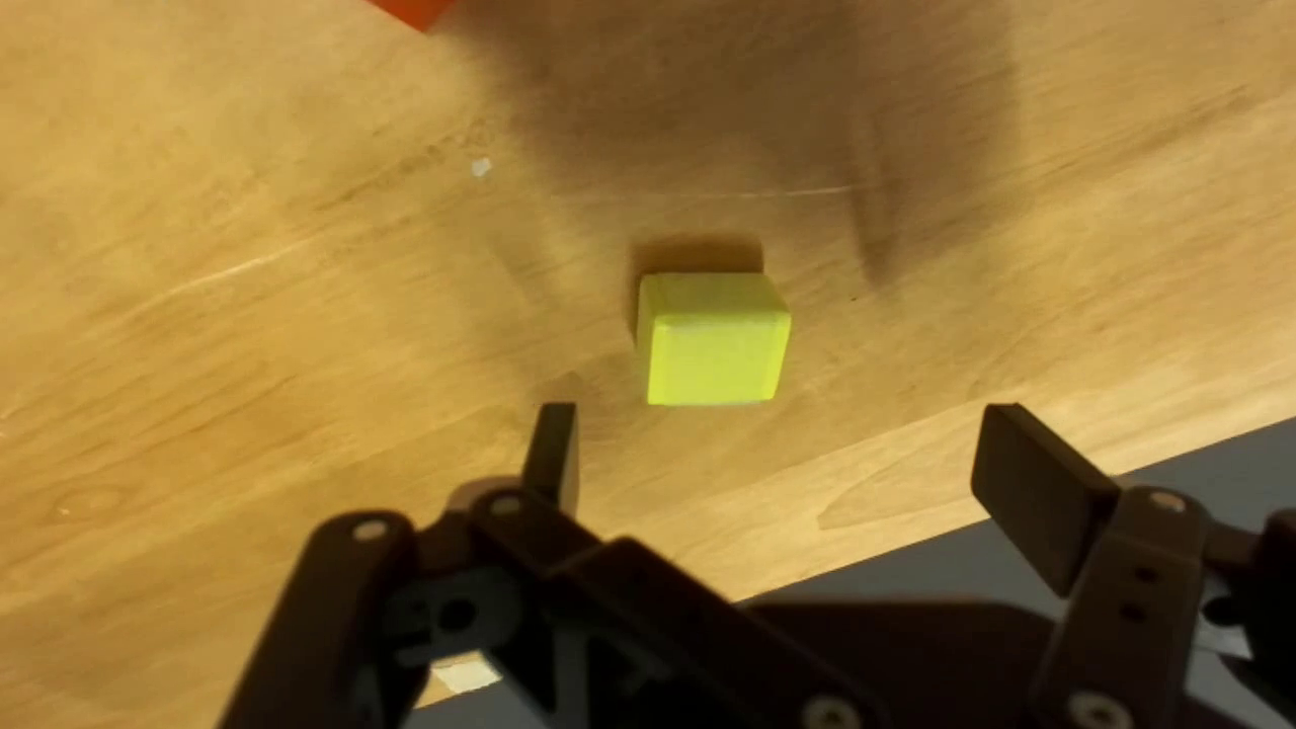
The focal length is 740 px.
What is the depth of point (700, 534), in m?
0.28
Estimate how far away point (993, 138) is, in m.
0.18
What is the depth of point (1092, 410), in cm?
25.2
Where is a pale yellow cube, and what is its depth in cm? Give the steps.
Position in the image: (718, 354)
Endpoints: (713, 269), (713, 405)
Size in the image = 405 − 269 = 136 px
Actual size ≈ 3.6 cm
Depth = focal length × actual size / size in the image = 740 × 3.6 / 136 = 19.6 cm
